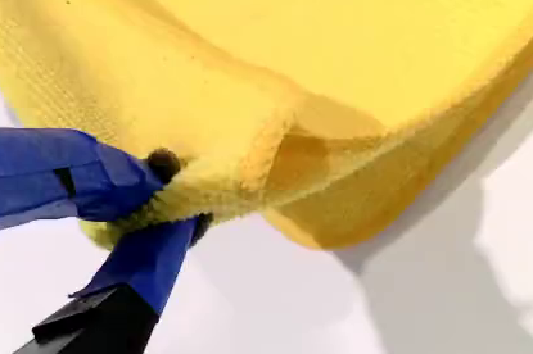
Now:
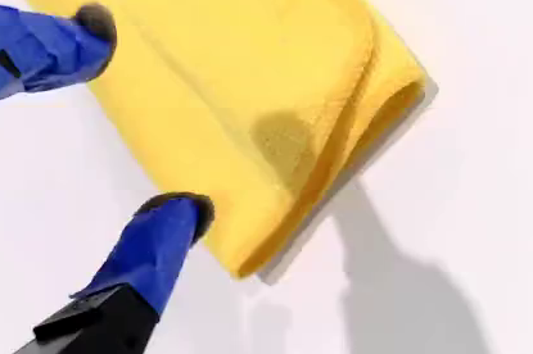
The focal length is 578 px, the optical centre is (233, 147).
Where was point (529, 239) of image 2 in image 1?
out of view
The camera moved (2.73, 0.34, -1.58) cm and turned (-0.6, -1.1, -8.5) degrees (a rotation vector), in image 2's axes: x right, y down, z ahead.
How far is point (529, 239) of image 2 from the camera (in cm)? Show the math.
In image 1: out of view, so can't triangulate
Depth by eye: about 17.5 cm
